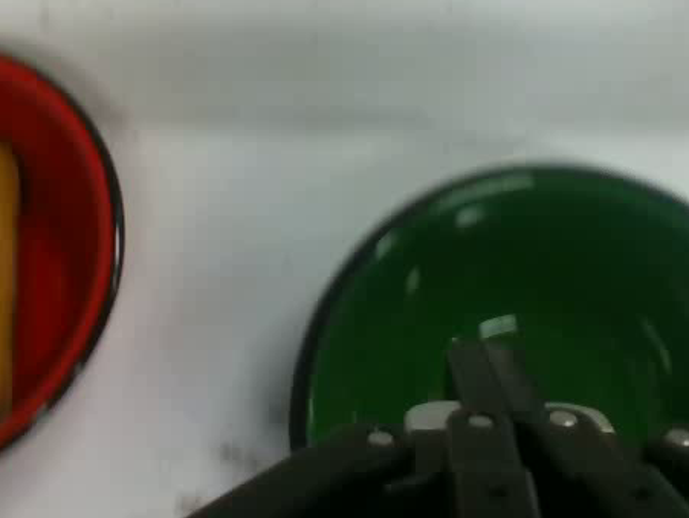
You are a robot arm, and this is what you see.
How far from the camera would you say the red bowl near <71, 243> is? Report lengths in m.
Around 0.328 m.
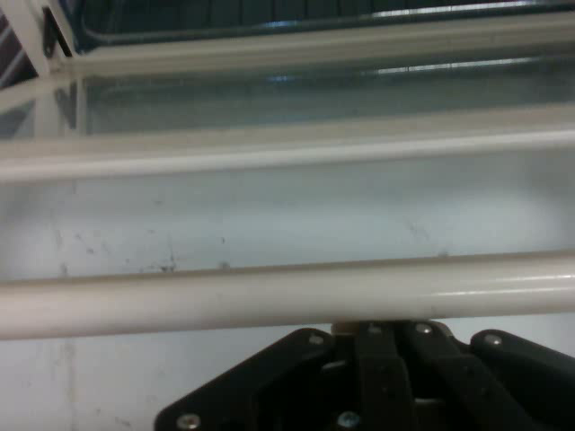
How far from the camera would you say the point at <202, 405> is? Report lengths in m.
Around 0.102 m.
